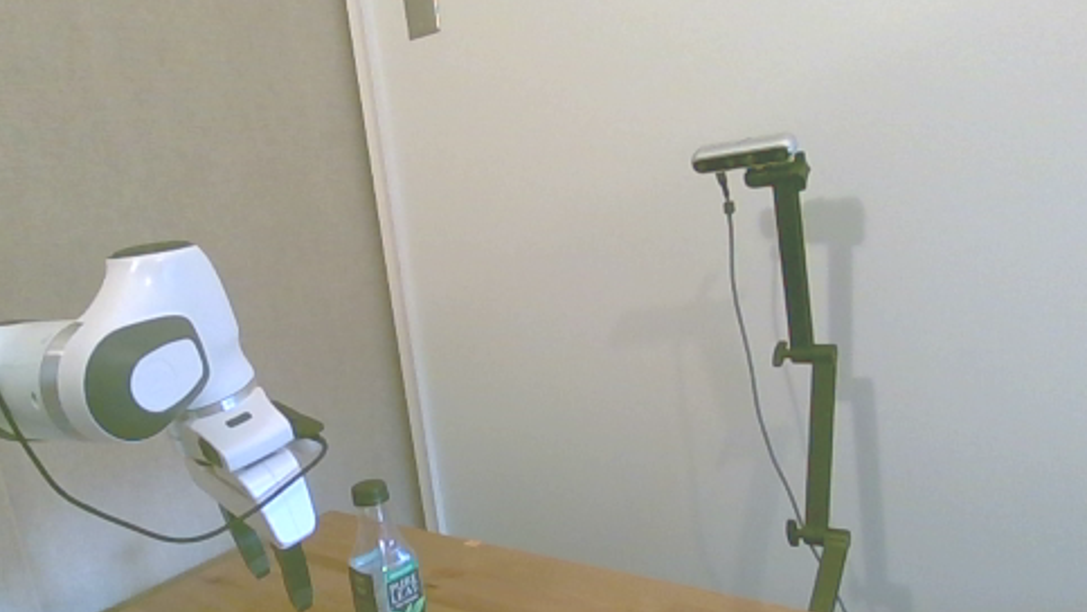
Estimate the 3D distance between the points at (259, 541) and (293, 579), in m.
0.094
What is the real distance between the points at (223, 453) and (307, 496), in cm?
7.8
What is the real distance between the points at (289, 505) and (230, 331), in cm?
15.1
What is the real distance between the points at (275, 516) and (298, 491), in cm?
2.7
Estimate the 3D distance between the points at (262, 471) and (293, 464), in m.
0.026
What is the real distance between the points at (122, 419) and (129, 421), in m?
0.005
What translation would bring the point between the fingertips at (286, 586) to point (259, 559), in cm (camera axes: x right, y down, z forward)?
-3.1, -2.3, 2.2
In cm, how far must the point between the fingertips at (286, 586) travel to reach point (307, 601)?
4.8
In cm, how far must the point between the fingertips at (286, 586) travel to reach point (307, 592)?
5.1
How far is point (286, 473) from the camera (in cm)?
72.4
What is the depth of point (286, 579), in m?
0.796
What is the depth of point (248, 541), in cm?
86.7
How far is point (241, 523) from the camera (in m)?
0.858
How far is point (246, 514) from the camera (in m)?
0.777
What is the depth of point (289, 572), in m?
0.790
